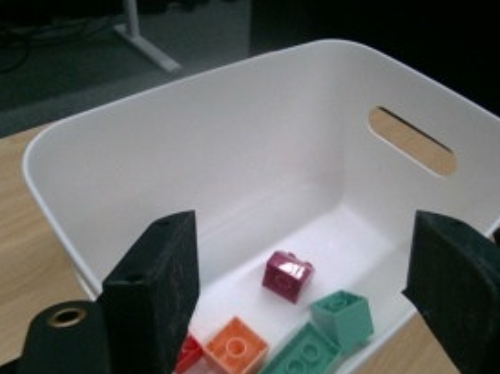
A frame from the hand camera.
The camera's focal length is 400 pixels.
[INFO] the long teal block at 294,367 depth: 10.6 in
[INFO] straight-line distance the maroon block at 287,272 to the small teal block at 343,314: 2.0 in
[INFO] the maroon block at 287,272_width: 1.3 in
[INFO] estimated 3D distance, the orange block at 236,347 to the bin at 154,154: 5.4 in
